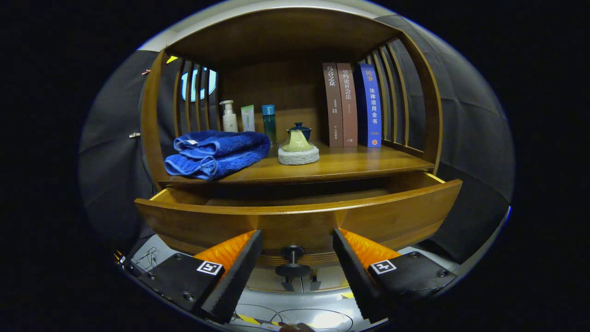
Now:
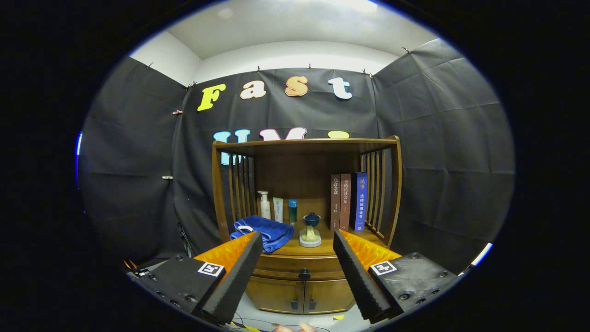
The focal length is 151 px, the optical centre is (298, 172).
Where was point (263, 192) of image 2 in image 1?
[227, 102]
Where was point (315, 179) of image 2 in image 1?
[300, 85]
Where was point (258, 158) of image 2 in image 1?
[224, 71]
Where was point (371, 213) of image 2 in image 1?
[389, 125]
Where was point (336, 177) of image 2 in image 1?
[330, 65]
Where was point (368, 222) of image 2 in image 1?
[385, 137]
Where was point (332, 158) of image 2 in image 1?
[321, 62]
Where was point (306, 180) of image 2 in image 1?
[288, 87]
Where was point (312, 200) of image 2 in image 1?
[299, 110]
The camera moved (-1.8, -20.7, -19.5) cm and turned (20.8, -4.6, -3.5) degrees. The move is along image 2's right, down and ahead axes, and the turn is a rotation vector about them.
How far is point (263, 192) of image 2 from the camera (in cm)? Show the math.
In image 1: (227, 102)
Lens distortion: too large to triangulate
Estimated depth ≈ 64.2 cm
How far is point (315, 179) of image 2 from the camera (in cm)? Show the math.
In image 1: (300, 85)
Lens distortion: too large to triangulate
Estimated depth ≈ 72.8 cm
